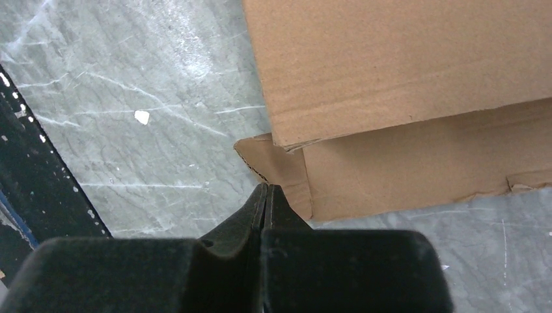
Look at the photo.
Of the spot at 233,242 and the spot at 189,23, which has the smaller depth? -> the spot at 233,242
What distance is the spot at 526,136 from the camera at? -> 15.2 centimeters
The spot at 476,25: less than 26 centimeters from camera? Yes or no? -> yes
Going by depth from the camera, is the spot at 107,154 the nearer one relative to the spot at 293,224? Yes or no? -> no
